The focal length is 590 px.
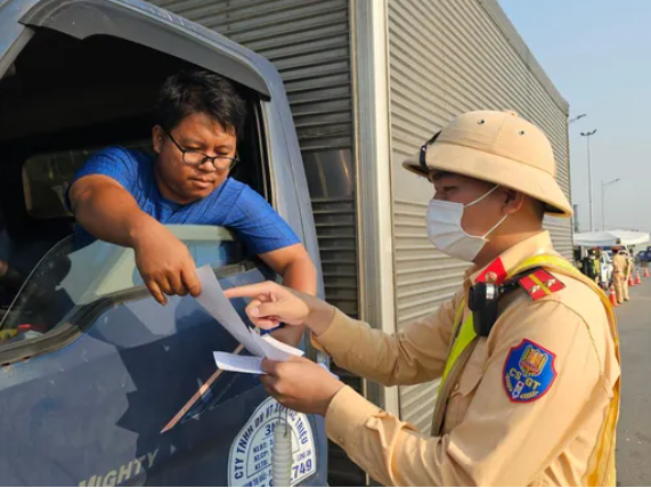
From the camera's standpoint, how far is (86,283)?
5.10 feet

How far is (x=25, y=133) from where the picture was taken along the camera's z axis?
9.99ft

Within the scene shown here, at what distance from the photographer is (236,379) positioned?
1700mm

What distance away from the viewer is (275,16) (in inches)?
106

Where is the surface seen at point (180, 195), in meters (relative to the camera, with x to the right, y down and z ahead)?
(-0.48, -0.16, 1.92)

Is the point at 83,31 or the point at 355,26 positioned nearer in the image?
the point at 83,31

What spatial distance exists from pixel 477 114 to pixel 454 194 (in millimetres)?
211

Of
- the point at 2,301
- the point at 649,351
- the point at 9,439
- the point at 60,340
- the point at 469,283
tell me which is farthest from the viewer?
the point at 649,351

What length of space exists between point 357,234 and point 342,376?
1.91ft

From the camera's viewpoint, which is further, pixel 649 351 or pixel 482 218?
pixel 649 351

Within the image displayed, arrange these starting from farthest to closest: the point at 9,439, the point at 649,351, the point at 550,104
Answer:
the point at 649,351
the point at 550,104
the point at 9,439

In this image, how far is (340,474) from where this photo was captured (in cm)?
230

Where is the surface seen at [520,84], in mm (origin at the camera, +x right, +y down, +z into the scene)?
(1846, -1507, 5633)

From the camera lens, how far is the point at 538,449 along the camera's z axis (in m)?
1.16

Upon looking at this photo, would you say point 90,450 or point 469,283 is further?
point 469,283

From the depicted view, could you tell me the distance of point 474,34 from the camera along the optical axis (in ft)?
13.6

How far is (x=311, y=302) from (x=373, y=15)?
1330 mm

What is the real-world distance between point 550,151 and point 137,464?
4.13 ft

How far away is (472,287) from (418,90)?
6.12 feet

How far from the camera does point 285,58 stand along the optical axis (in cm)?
266

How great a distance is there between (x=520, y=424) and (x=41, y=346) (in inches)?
39.6

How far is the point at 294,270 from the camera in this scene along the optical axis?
202 centimetres

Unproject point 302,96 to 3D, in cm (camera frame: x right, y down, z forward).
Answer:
(-10, -65, 259)
